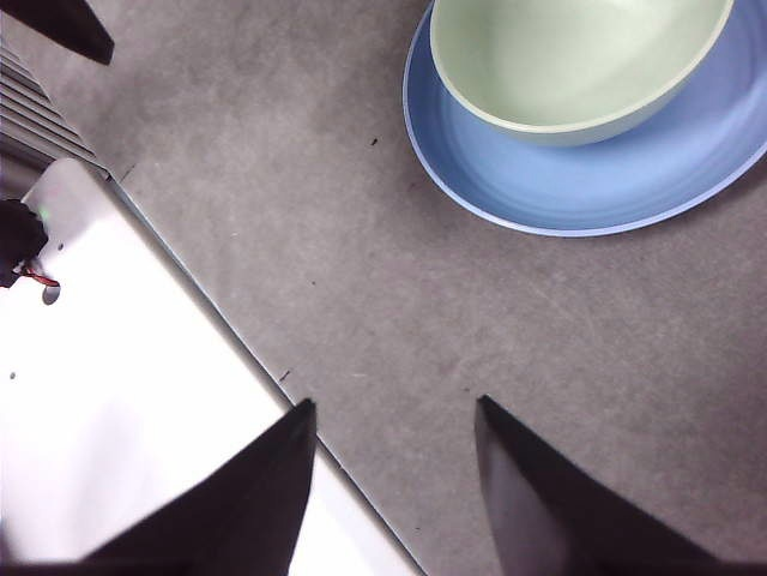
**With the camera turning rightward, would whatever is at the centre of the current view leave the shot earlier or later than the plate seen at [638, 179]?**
Earlier

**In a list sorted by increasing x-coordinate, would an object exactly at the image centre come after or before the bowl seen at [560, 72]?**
Before

